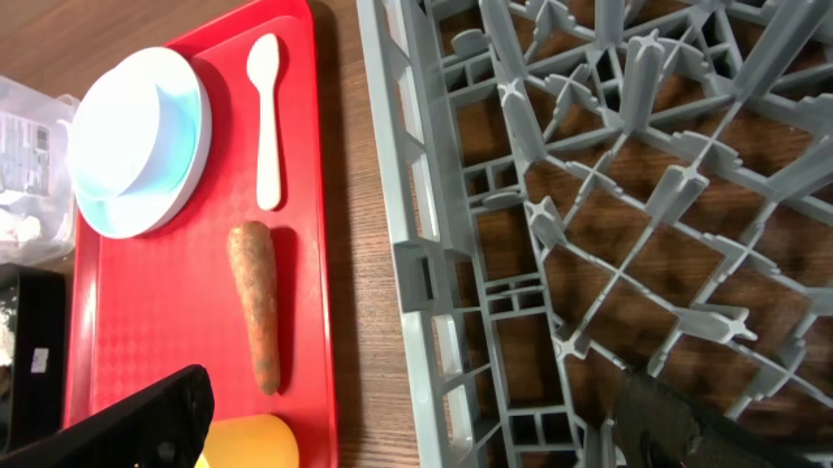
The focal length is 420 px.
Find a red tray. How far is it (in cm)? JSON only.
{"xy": [158, 316], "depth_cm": 37.7}
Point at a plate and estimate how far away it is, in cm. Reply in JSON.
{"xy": [122, 216], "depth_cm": 38.7}
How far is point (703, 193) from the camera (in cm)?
22.1
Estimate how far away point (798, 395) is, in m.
0.193
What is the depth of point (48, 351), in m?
0.415
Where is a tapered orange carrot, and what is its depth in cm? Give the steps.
Position in the image: (250, 235)
Opposite edges: (245, 223), (278, 388)
Span in pixels = sqrt((278 - 245)^2 + (388 - 223)^2) = 168 px
Real span: about 12.3 cm
Distance = focal length * real span / span in pixels = 420 * 12.3 / 168 = 30.8 cm
